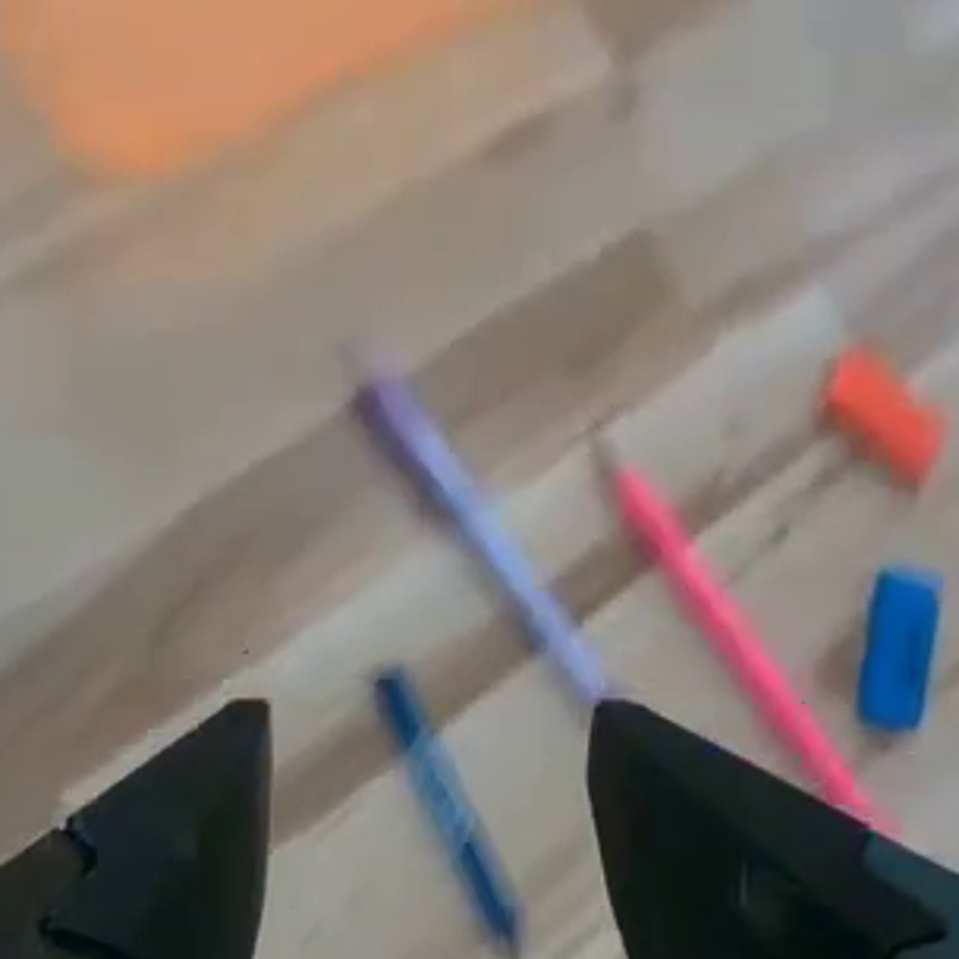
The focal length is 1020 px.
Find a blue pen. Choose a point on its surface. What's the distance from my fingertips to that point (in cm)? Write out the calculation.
Where the fingertips would meet: pixel (450, 754), depth ≈ 11.0 cm
Blue pen: pixel (435, 784), depth ≈ 28.3 cm
Forward = object depth − fingertip depth = 28.3 − 11.0 = 17.3 cm
Right of the fingertips ≈ 1.2 cm
Down from the fingertips ≈ 3.9 cm
Straight-line distance = √(forward² + right² + down²) = √(17.3² + 1.2² + 3.9²) = 17.8 cm
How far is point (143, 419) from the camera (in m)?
0.262
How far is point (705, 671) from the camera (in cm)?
31.1
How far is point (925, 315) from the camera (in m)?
0.343
